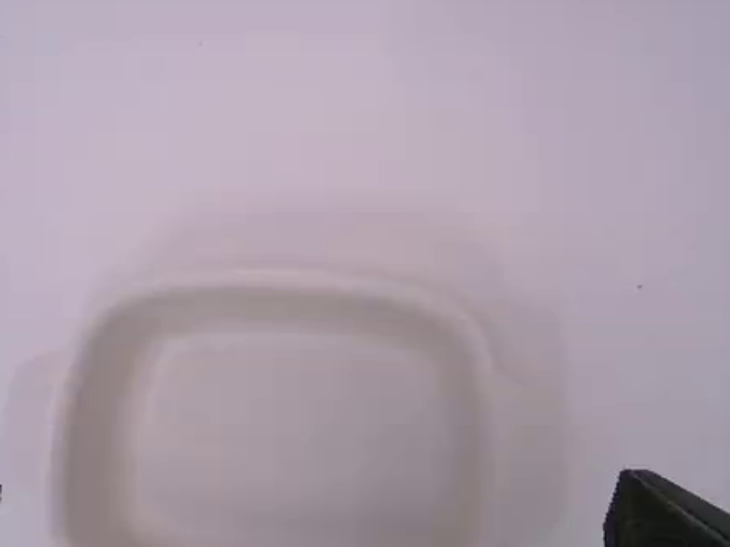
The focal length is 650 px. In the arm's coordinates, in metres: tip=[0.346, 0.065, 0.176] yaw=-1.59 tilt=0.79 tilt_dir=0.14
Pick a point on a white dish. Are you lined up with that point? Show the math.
White dish: at (284, 432)
Going straight down, the gripper lands at: (380, 499)
Error right in the picture: about -0.045 m
Error up in the picture: about 0.030 m
Picture right, in the arm's axes = (cos(yaw), sin(yaw)) = (cos(-1.59), sin(-1.59)) = (-0.019, -1.000)
Picture up, in the arm's axes = (-sin(yaw), cos(yaw)) = (1.000, -0.019)
Move = error right * picture right + error up * picture up = -0.045 * (-0.019, -1.000) + 0.030 * (1.000, -0.019) = (0.031, 0.044) m
Goal = tip + move = (0.346, 0.065) + (0.031, 0.044) = (0.377, 0.109) m
Length of the move = sqrt(0.031^2 + 0.044^2) = 0.054 m
Lined up (within 0.02 m)? 0.054 >= 0.02, so no
